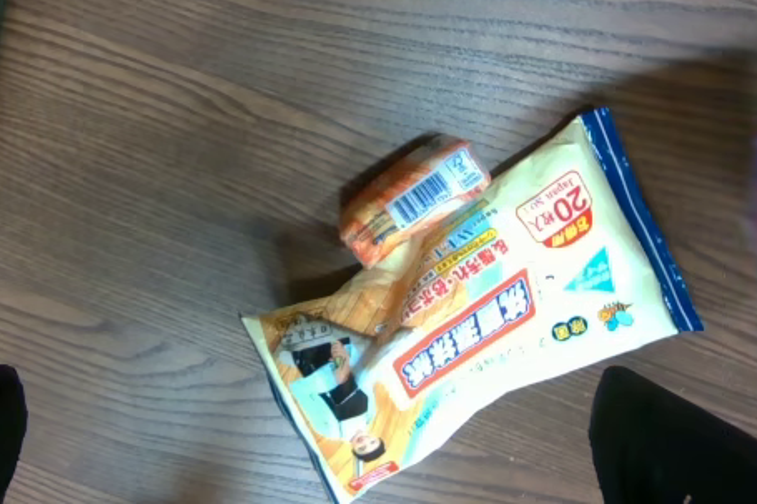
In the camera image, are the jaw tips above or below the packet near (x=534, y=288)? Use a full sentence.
The jaw tips appear below the packet near (x=534, y=288) in the camera image.
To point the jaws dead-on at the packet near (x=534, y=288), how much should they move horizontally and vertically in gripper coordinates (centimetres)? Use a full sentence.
To line the gripper up with the packet near (x=534, y=288) in its own frame, it should move 12.5 centimetres right and 9.2 centimetres down.
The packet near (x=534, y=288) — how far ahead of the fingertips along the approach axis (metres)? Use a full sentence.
Moving straight along its axis, the tool tip reaches the level of the packet near (x=534, y=288) after 0.166 metres.
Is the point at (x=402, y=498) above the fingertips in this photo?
No.
